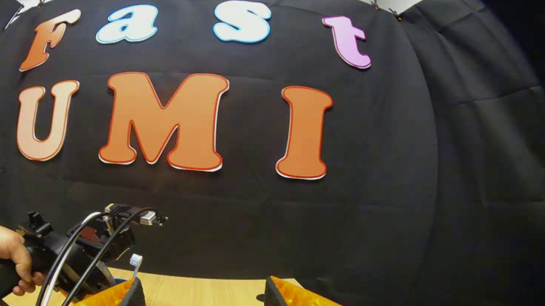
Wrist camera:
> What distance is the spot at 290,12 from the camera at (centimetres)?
Approximately 70.1 cm.
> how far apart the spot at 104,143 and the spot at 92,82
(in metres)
My estimate is 0.241 m.
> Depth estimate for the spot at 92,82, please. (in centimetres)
Roughly 55.1 cm from the viewpoint.
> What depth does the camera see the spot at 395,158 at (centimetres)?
Roughly 70.2 cm.
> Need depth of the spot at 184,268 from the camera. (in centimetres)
59.7 cm.
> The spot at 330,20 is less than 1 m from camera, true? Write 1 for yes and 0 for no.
1
